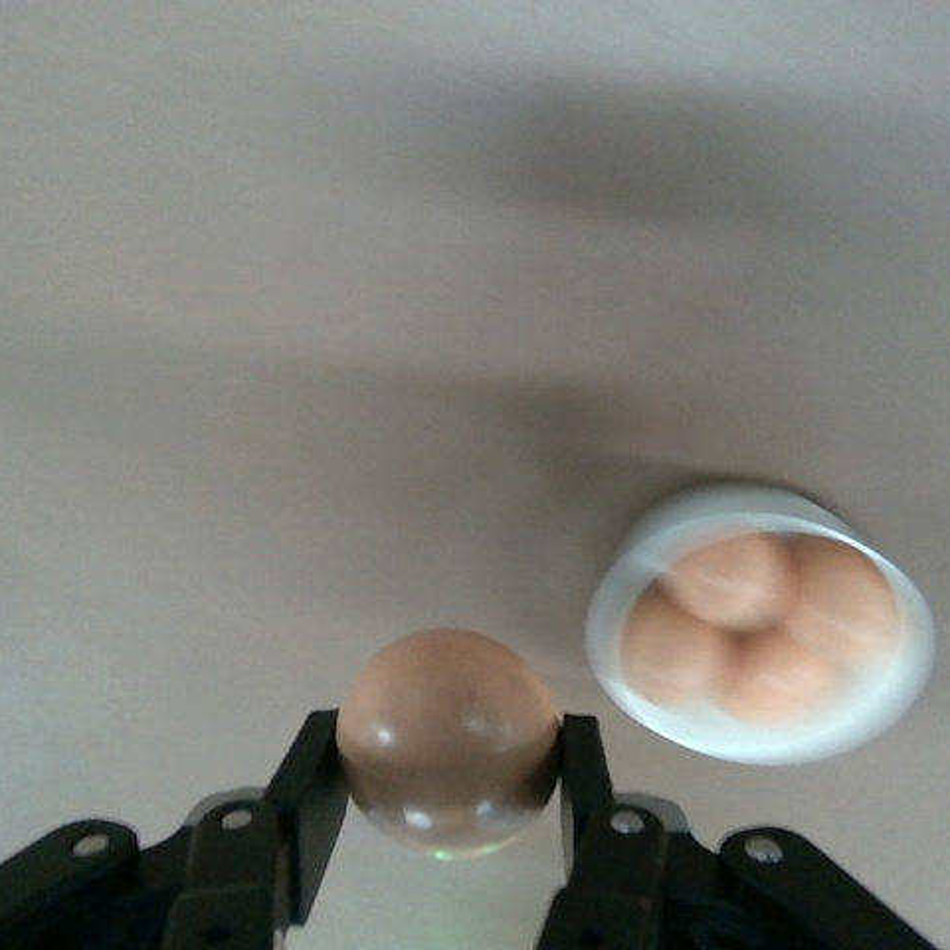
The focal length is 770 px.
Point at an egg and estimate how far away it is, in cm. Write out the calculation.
Location: (448, 723)
Edges: (448, 630), (448, 855)
Size in the image = 855 - 630 = 225 px
True size ~ 4.0 cm
Distance from the camera = focal length * true size / size in the image = 770 * 4.0 / 225 = 13.7 cm
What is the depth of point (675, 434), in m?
0.30
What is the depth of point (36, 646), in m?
0.41
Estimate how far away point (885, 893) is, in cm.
41.1
